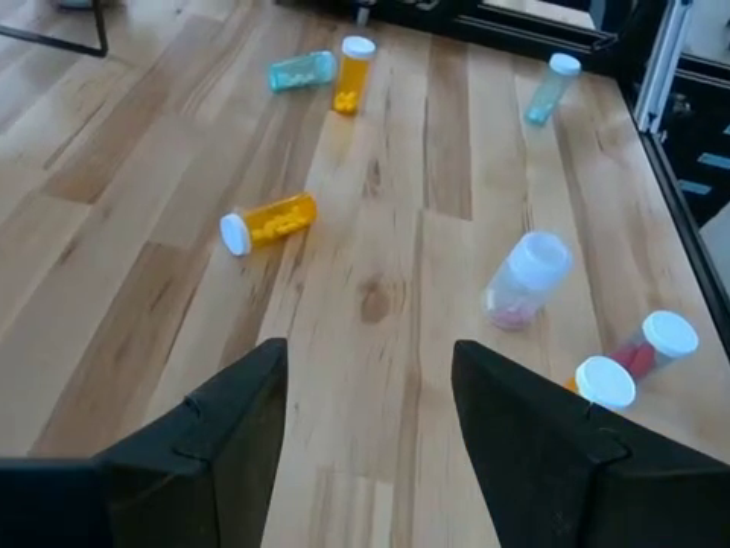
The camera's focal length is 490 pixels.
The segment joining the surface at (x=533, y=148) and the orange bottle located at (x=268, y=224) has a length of 11 in.
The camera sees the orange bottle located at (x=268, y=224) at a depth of 13 in.
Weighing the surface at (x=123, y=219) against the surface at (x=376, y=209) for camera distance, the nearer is the surface at (x=123, y=219).
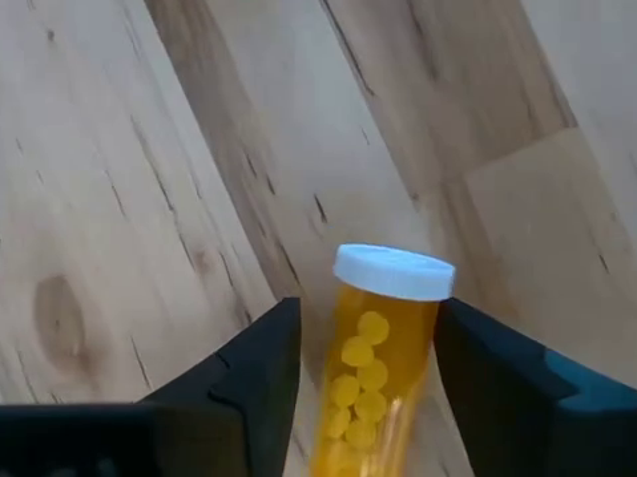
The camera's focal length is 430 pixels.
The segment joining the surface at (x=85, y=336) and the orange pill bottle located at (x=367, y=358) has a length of 3 in.
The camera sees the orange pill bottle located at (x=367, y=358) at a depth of 4 in.
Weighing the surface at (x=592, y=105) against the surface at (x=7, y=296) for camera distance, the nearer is the surface at (x=592, y=105).
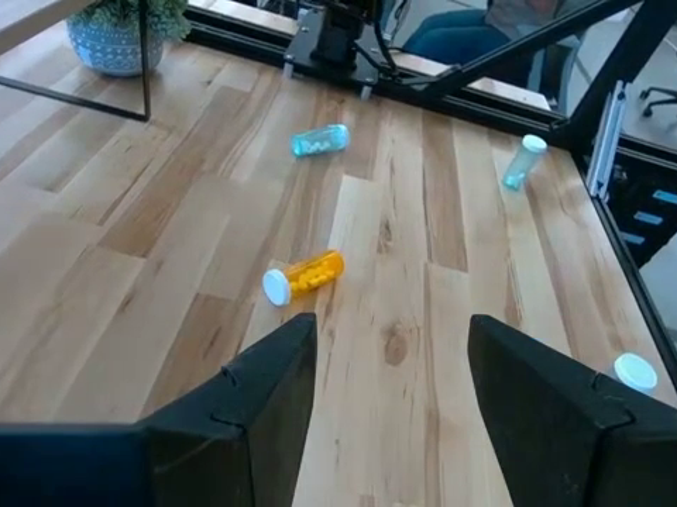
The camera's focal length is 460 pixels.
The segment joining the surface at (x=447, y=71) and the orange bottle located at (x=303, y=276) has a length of 16 in.
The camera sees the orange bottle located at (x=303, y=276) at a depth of 14 in.
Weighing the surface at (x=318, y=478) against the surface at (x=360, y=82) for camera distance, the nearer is the surface at (x=318, y=478).
